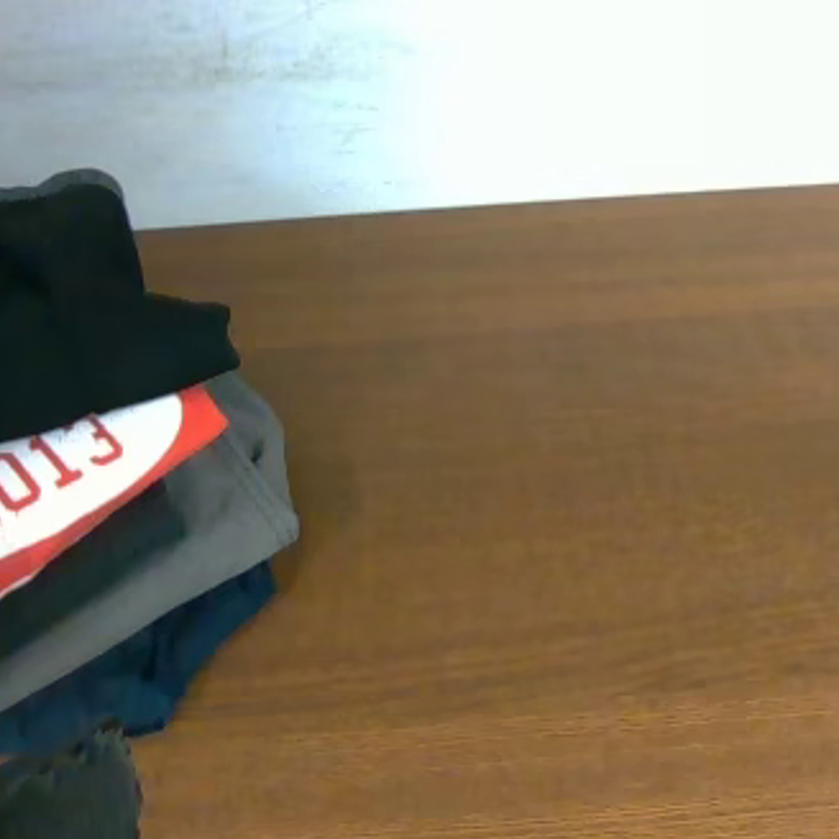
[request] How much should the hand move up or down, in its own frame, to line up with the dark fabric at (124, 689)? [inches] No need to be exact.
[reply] For the arm to point straight at the dark fabric at (124, 689), its up/down shift in the gripper's own frame is 8 inches down.
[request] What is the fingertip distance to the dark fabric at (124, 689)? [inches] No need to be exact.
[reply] The separation between the fingertips and the dark fabric at (124, 689) measures 14 inches.
